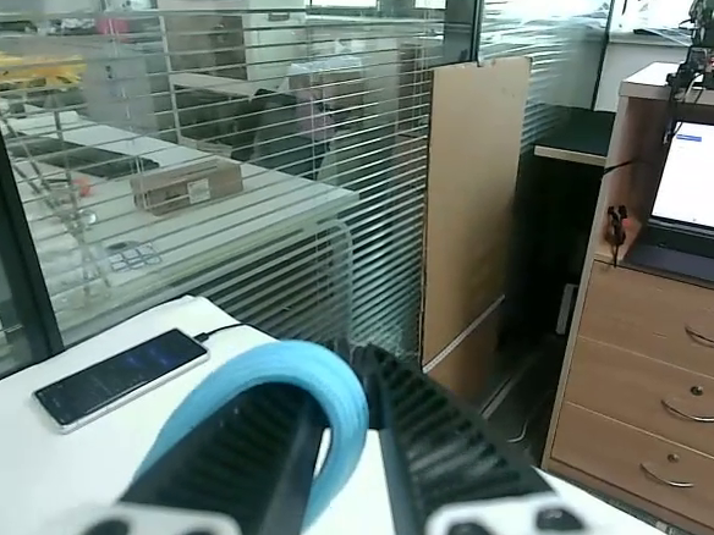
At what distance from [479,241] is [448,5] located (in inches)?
21.23

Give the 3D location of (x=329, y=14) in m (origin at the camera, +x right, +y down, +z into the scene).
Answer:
(-0.044, -0.404, 0.883)

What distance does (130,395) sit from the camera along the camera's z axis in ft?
1.926

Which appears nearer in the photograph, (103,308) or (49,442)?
(49,442)

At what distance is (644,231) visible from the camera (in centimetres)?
120.0

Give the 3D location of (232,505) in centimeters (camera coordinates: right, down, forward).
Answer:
(-1.9, 3.7, 8.7)

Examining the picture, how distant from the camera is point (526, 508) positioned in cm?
8.3

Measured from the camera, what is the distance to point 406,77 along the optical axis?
1.057 meters

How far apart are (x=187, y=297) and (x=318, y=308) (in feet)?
1.049

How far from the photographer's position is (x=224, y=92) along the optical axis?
2.558 ft

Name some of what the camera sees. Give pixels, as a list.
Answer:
- strap [298, 362]

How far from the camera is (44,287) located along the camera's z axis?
0.651m

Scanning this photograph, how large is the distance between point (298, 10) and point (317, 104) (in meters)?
0.143

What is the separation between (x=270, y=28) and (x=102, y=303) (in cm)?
45.4

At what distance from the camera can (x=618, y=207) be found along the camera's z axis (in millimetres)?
1138

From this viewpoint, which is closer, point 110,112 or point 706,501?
point 110,112

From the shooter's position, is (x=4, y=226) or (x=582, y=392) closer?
(x=4, y=226)

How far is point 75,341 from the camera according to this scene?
0.715 meters
